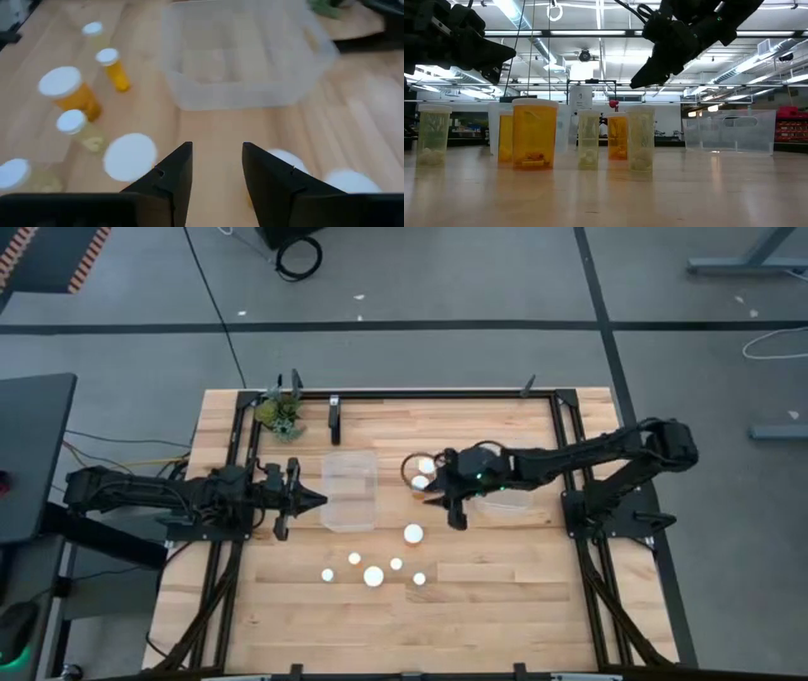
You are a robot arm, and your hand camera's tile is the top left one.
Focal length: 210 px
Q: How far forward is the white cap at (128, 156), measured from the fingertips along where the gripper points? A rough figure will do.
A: Roughly 2 inches.
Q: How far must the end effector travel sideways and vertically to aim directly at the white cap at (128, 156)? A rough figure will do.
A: Left: 3 inches, then down: 2 inches.
